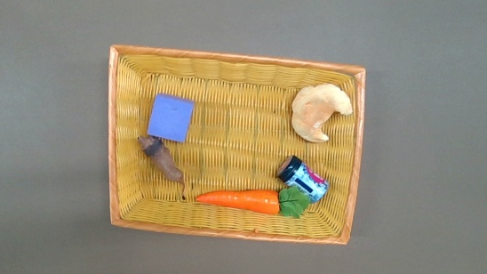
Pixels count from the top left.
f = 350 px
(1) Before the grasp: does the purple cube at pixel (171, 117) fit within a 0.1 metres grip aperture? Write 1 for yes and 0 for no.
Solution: 1
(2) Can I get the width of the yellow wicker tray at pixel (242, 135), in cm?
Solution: ~39.2 centimetres
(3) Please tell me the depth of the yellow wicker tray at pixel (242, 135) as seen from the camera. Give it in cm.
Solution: ~59.5 centimetres
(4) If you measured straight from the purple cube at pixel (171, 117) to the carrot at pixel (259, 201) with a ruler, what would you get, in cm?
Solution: ~20.3 centimetres
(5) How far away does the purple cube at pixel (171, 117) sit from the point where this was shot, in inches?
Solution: ~20.8 inches
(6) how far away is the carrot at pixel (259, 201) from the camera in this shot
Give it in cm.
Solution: ~58.4 centimetres
